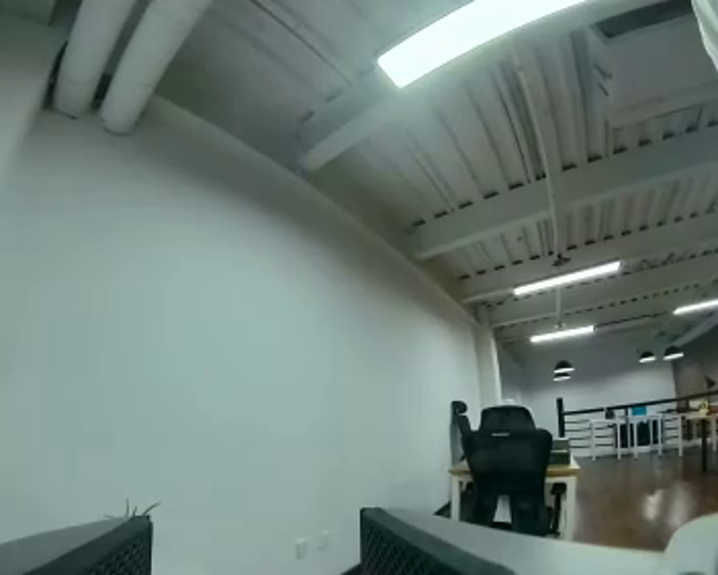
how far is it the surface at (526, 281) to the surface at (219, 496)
447.4 cm.
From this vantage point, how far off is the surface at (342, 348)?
198.0 cm.
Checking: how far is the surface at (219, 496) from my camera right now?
96.7 cm.
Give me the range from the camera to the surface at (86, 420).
65.8 cm.
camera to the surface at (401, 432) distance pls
241.9 cm.
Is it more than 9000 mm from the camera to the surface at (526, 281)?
Nope.
